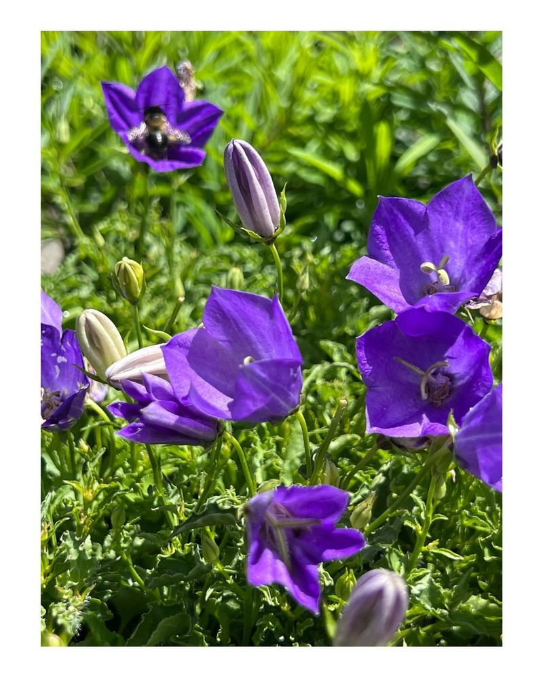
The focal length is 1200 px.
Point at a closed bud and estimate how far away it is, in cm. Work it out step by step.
Position in the image: (252, 189)
Opposite edges: (233, 139), (269, 237)
Apparent size = sqrt((269 - 233)^2 + (237 - 139)^2) = 104 px
True size ≈ 2.9 cm
Distance from the camera = focal length * true size / apparent size = 1200 * 2.9 / 104 = 33.5 cm
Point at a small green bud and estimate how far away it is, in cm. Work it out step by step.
Position in the image: (99, 340)
Opposite edges: (86, 309), (104, 378)
Apparent size = sqrt((104 - 86)^2 + (378 - 309)^2) = 71 px
True size ≈ 2.0 cm
Distance from the camera = focal length * true size / apparent size = 1200 * 2.0 / 71 = 33.8 cm
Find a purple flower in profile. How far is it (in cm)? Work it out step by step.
Position in the image: (431, 249)
Opposite edges: (356, 282), (495, 221)
Apparent size = sqrt((495 - 356)^2 + (282 - 221)^2) = 152 px
True size ≈ 4.1 cm
Distance from the camera = focal length * true size / apparent size = 1200 * 4.1 / 152 = 32.4 cm
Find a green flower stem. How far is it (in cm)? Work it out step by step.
Position in the image: (424, 525)
Opposite edges: (409, 572), (436, 475)
Apparent size = sqrt((436 - 409)^2 + (572 - 475)^2) = 101 px
True size ≈ 2.8 cm
Distance from the camera = focal length * true size / apparent size = 1200 * 2.8 / 101 = 33.3 cm
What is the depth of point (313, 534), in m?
0.283
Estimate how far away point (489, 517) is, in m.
0.368
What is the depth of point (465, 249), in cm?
32.4
